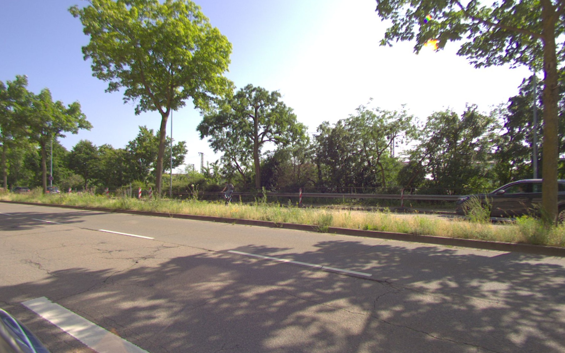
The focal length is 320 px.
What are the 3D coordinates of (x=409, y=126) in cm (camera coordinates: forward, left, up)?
(2374, -939, 362)

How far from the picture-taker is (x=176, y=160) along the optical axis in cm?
3775

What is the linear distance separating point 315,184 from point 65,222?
18088 millimetres

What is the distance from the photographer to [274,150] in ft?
110

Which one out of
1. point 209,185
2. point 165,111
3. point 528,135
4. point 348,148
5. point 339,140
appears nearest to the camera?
point 165,111

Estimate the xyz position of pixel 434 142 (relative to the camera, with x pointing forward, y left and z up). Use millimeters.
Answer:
(21718, -10269, 2213)

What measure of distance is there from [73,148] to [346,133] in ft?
143

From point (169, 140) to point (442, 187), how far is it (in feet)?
91.9

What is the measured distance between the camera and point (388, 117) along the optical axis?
2119cm

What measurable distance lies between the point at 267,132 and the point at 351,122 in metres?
7.61

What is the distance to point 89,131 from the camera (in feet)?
84.3

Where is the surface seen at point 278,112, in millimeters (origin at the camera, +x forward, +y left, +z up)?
(28349, 321, 5492)

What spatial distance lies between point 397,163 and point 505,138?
314 inches

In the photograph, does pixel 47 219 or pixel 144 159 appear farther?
pixel 144 159

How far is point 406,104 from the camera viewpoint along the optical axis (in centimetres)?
2109

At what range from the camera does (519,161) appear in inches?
762

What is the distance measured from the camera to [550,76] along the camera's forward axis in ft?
22.5

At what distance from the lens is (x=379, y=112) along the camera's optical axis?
77.4 feet

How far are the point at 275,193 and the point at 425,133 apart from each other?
575 inches

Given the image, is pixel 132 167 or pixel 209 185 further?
pixel 132 167

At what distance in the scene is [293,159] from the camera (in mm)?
30426

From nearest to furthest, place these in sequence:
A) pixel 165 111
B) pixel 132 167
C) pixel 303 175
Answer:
pixel 165 111 < pixel 303 175 < pixel 132 167
